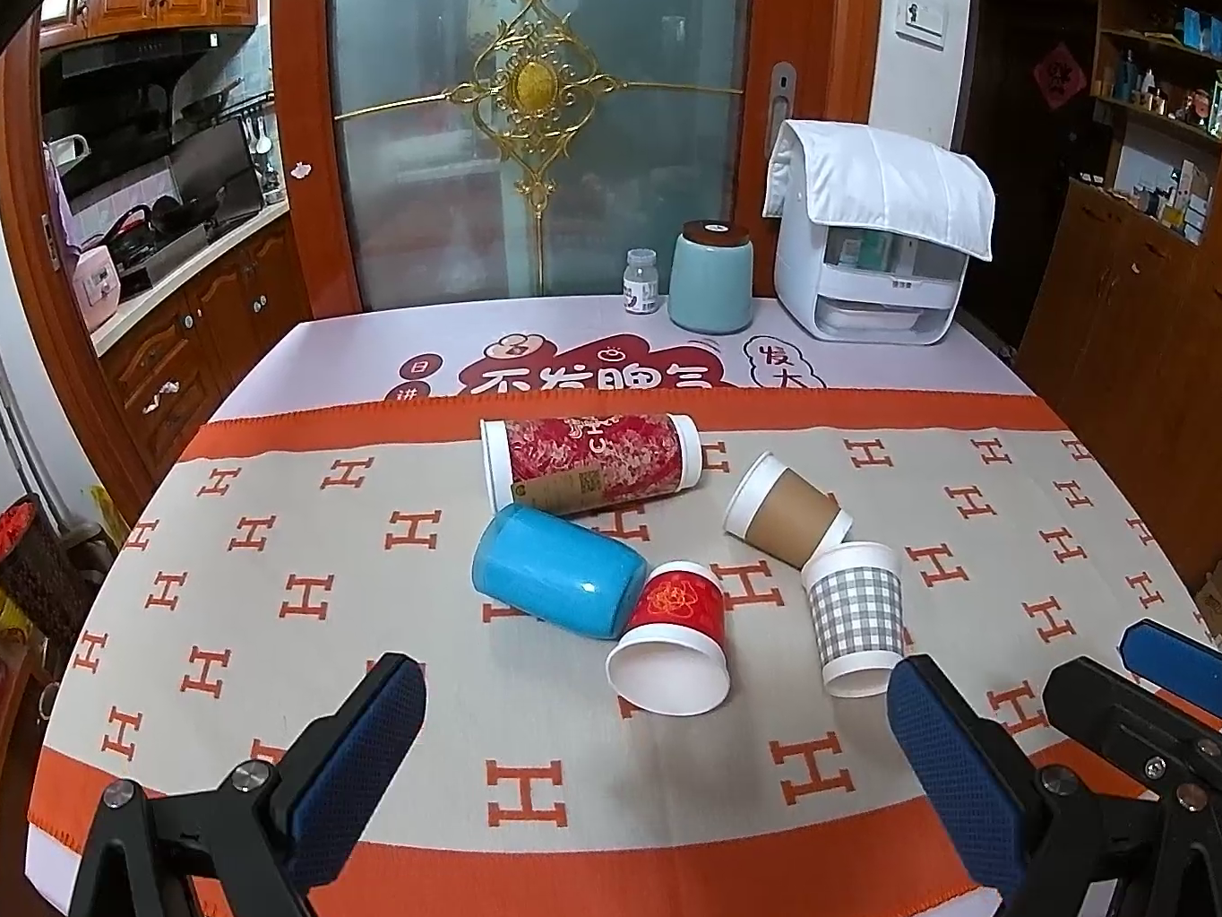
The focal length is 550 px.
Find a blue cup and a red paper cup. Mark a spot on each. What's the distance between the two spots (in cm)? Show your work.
Blue cup: at (546, 566), depth ≈ 35.0 cm
Red paper cup: at (670, 662), depth ≈ 32.1 cm
Offset across the image ≈ 9.7 cm
Depth offset = 35.0 - 32.1 = 2.9 cm
Straight-line distance = sqrt(offset across the image^2 + depth offset^2) = sqrt(9.7^2 + 2.9^2) = 10.1 cm
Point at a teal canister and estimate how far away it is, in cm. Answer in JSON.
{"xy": [709, 282], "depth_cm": 66.8}
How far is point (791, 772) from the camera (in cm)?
30.6
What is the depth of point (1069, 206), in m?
1.511
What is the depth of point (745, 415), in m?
0.578
